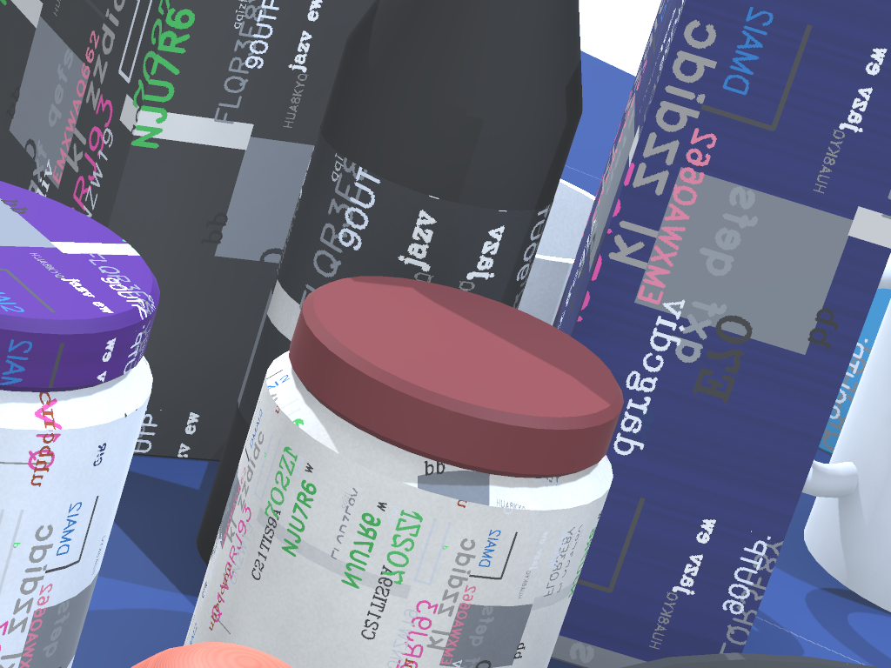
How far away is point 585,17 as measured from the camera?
4092mm

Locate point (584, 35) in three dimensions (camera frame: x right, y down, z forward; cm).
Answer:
(18.1, -39.0, 409.6)

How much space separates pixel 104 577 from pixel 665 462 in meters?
0.142

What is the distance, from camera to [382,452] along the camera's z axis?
0.676 meters

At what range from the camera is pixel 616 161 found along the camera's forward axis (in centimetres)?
80.2

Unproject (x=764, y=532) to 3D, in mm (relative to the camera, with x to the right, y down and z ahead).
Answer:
(80, 50, 788)

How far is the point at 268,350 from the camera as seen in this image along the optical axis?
775mm

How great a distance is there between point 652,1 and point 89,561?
3.470 m

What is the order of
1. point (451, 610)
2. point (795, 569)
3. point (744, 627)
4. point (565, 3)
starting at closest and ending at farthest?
1. point (451, 610)
2. point (565, 3)
3. point (744, 627)
4. point (795, 569)

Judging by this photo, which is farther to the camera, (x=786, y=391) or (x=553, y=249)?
(x=553, y=249)

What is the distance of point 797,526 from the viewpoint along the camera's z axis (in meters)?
0.940

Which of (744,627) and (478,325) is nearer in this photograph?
(478,325)

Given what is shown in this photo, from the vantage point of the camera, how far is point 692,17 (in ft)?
2.447

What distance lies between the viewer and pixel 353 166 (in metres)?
0.750

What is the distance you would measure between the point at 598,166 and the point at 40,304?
671mm

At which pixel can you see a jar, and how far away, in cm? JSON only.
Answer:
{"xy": [412, 485], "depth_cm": 67.3}

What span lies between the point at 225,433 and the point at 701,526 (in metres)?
0.141

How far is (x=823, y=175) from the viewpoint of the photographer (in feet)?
2.482
